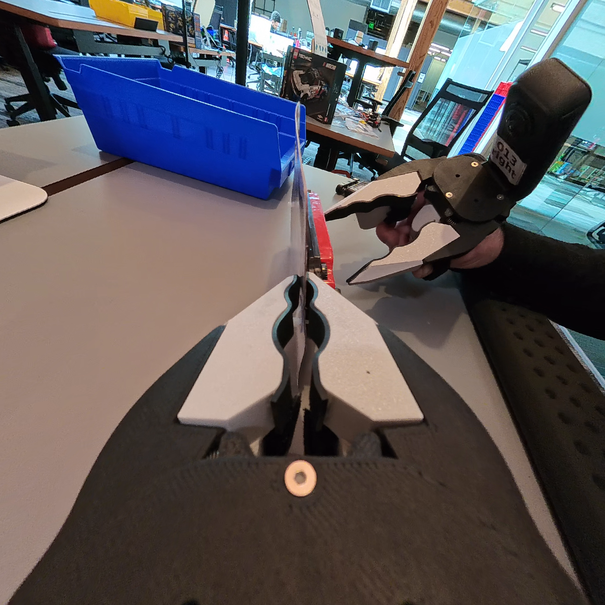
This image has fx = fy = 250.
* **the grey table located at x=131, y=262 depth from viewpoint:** 24 cm
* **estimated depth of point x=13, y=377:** 15 cm
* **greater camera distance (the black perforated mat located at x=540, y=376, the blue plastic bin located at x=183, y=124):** the blue plastic bin
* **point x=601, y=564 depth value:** 14 cm
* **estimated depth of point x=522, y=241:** 28 cm
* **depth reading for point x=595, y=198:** 348 cm
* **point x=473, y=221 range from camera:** 22 cm
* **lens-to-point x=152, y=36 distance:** 181 cm
